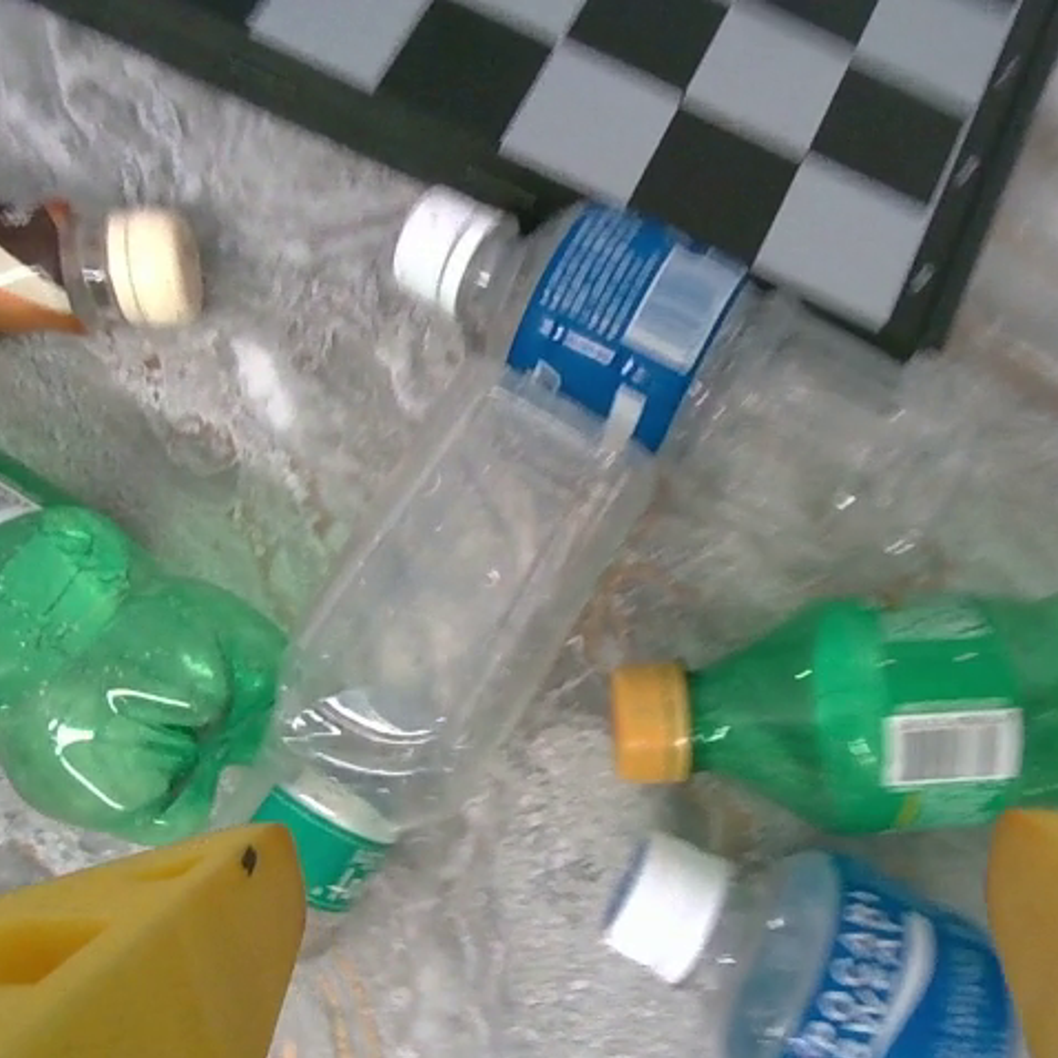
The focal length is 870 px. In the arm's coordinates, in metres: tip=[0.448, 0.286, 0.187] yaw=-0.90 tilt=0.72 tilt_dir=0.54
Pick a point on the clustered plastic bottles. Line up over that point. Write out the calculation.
Clustered plastic bottles: at (966, 720)
Where the gripper would land: (585, 806)
Gap right in the image ≈ 0.086 m
Gap up in the image ≈ 0.018 m
Image right, in the arm's axes = (cos(yaw), sin(yaw)) = (cos(-0.90), sin(-0.90)) = (0.622, -0.783)
Image up, in the arm's axes = (-sin(yaw), cos(yaw)) = (0.783, 0.622)
Move = gap right × image right + gap up × image up = 0.086 × (0.622, -0.783) + 0.018 × (0.783, 0.622) = (0.068, -0.056) m
Goal = tip + move = (0.448, 0.286) + (0.068, -0.056) = (0.516, 0.230) m
Distance to move = √(0.068² + (-0.056)²) = 0.088 m
Already lined up (within 0.02 m)? 0.088 ≥ 0.02, so no
